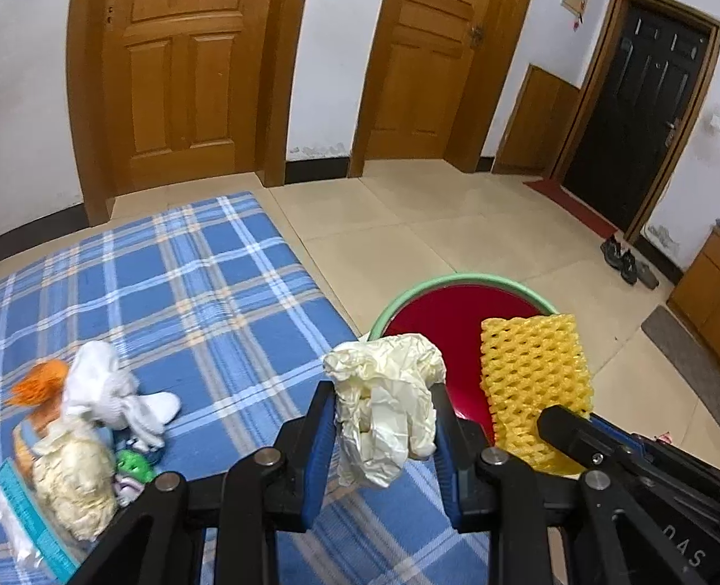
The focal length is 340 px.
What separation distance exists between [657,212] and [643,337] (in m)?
1.251

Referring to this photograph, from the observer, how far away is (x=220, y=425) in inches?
8.04

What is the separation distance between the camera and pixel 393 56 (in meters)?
1.570

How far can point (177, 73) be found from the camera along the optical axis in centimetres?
116.4

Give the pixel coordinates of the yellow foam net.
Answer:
(536, 382)

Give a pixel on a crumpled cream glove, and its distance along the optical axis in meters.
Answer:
(385, 398), 0.096 meters

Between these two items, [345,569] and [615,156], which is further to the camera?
[615,156]

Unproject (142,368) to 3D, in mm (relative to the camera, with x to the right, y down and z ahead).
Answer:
(-169, 56, 222)

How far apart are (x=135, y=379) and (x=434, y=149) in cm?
235.4

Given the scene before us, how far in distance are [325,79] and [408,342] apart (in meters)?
1.578

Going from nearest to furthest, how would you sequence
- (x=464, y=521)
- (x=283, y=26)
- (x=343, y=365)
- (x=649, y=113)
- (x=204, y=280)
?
(x=464, y=521) → (x=343, y=365) → (x=204, y=280) → (x=283, y=26) → (x=649, y=113)

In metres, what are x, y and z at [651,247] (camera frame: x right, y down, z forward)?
(2.128, -0.359, 1.842)

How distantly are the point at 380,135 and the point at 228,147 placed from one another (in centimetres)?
90.0

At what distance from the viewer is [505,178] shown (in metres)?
2.294

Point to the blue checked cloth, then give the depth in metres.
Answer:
[195,281], 0.293 metres

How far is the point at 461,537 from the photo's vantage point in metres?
0.168

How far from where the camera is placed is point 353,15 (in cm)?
114.9

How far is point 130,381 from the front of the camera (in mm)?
182

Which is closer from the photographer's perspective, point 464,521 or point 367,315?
point 464,521

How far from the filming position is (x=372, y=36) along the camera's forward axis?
1.263 meters
